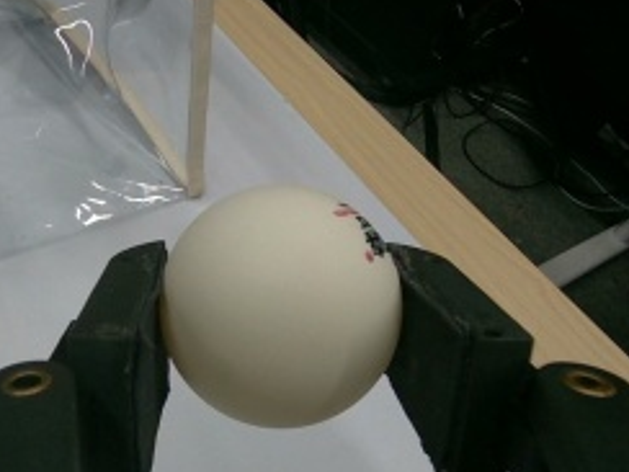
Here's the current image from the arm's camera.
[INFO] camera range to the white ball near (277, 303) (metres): 0.079
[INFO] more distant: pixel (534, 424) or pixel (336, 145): pixel (336, 145)
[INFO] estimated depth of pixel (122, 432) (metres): 0.069
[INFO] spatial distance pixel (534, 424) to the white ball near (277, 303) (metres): 0.035
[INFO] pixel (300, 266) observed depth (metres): 0.081
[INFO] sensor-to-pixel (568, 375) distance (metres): 0.073
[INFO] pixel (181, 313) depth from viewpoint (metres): 0.082
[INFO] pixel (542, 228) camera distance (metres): 1.519
